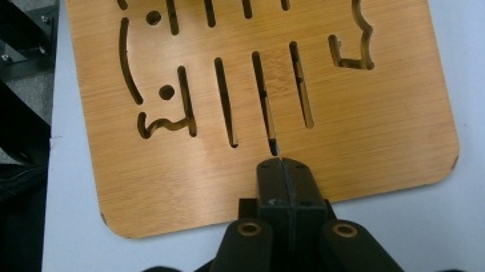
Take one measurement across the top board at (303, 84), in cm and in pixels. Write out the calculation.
Actual size: about 14.5 cm
Edges: (86, 121), (440, 61)
Size in pixels = sqrt((440 - 86)^2 + (121 - 61)^2) = 359 px
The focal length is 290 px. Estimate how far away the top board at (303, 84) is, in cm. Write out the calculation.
Depth = focal length * actual size / size in pixels = 290 * 14.5 / 359 = 11.7 cm
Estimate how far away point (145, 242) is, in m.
0.116
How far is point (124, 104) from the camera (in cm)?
12.1
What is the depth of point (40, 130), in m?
0.340
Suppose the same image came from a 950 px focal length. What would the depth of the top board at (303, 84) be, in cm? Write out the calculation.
Depth = focal length * actual size / size in pixels = 950 * 14.5 / 359 = 38.4 cm
